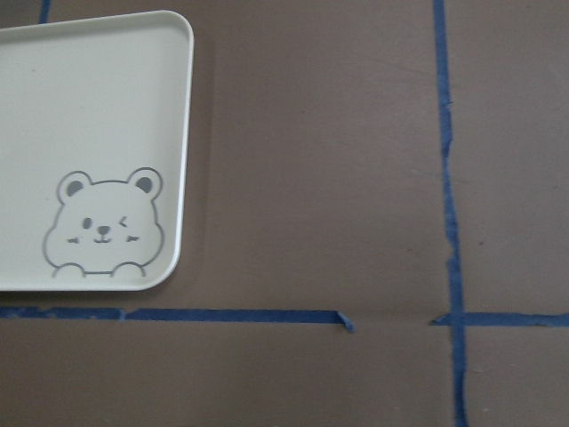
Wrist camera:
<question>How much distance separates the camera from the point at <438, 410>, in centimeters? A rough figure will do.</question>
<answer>30 cm</answer>
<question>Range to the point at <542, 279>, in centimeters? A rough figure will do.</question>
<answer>31 cm</answer>
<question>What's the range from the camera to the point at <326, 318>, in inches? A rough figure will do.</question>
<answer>13 in</answer>
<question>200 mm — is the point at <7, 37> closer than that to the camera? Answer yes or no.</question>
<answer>no</answer>
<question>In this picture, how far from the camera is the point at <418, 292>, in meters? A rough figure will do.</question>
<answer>0.32 m</answer>
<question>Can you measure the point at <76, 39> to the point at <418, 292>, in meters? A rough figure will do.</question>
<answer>0.42 m</answer>
